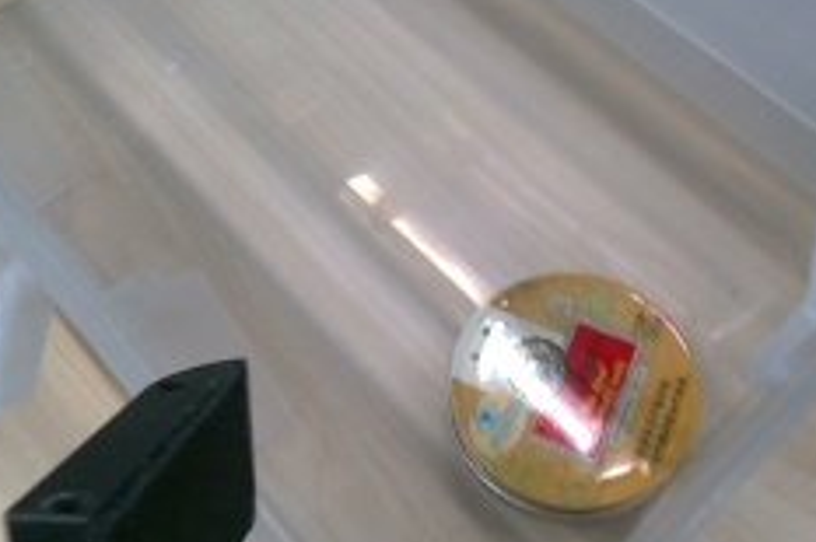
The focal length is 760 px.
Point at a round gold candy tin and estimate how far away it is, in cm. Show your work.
Location: (576, 396)
Opposite edges: (453, 395), (698, 395)
Apparent size = 698 − 453 = 245 px
Actual size ≈ 6.9 cm
Distance from the camera = focal length × actual size ÷ apparent size = 760 × 6.9 ÷ 245 = 21.4 cm
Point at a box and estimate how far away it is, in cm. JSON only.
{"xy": [239, 141], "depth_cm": 27.8}
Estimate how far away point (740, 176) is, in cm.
27.3
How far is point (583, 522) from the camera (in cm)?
22.4
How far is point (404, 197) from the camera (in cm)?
26.9
